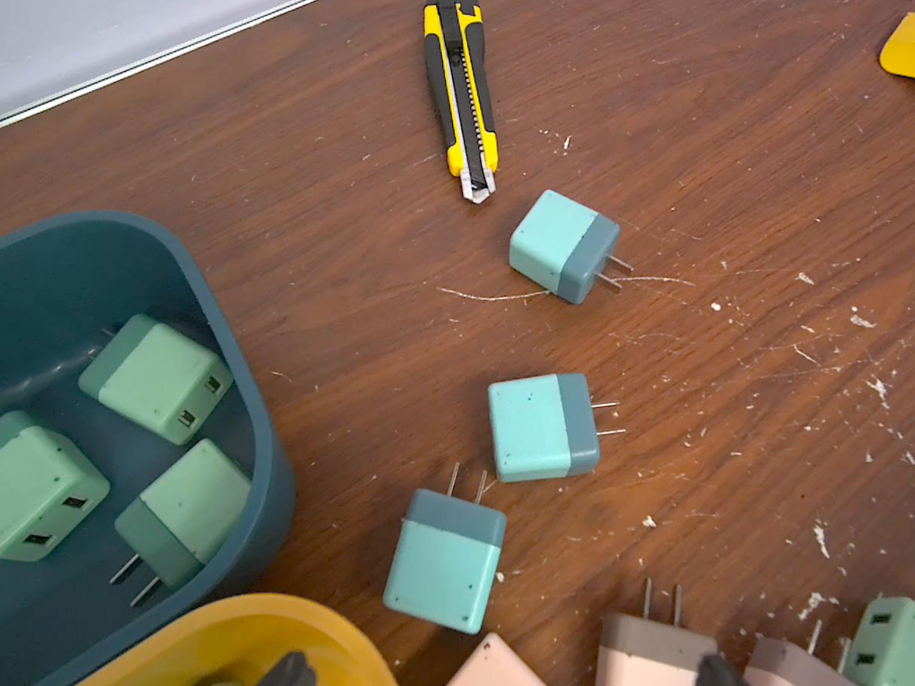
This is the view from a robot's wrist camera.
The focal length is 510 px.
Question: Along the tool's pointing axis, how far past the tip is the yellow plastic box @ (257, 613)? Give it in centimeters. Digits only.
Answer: 4.8

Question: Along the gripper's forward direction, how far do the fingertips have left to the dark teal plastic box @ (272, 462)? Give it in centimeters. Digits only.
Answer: 8.3

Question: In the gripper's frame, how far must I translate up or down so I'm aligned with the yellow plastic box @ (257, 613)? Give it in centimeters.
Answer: 4.5 down

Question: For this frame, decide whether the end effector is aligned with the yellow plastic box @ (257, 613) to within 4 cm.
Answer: No.

